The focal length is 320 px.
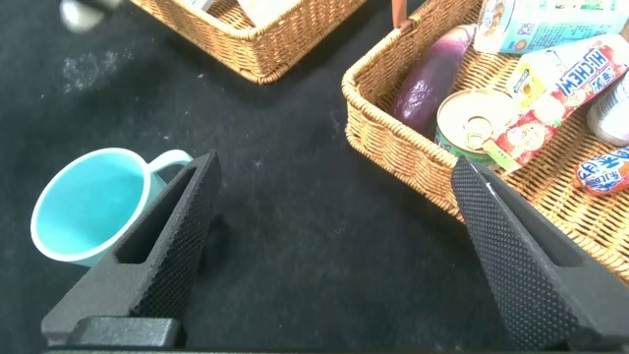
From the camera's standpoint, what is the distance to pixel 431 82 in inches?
10.97

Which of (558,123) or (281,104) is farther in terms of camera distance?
(281,104)

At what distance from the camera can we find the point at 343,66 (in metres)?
0.362

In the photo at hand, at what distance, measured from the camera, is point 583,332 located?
67mm

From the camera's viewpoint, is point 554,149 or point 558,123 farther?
point 554,149

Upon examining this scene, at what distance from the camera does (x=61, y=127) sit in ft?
1.232

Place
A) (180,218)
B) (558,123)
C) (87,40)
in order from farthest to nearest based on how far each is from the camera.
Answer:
1. (87,40)
2. (558,123)
3. (180,218)

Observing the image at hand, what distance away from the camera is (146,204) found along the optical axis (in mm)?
198

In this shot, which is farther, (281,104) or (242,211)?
(281,104)

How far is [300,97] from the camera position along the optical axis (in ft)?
1.146

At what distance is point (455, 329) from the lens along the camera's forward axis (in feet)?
0.739

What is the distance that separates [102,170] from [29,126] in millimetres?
248

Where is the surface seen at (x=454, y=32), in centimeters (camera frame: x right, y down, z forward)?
(14.0, -14.5, 31.2)

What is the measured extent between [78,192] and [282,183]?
159 millimetres

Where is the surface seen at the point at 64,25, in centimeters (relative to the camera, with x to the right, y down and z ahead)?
(-37.9, -23.7, 48.1)

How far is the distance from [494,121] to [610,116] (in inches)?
3.67

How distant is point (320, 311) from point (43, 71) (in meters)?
0.486

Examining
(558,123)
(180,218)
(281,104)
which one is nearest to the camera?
(180,218)

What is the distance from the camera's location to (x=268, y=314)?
0.248 metres

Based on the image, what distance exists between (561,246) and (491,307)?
17.4cm

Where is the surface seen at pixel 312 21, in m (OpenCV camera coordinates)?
(-0.001, -0.179, 0.357)

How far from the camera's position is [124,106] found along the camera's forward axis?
1.245 feet

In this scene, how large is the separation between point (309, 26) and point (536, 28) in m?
0.222
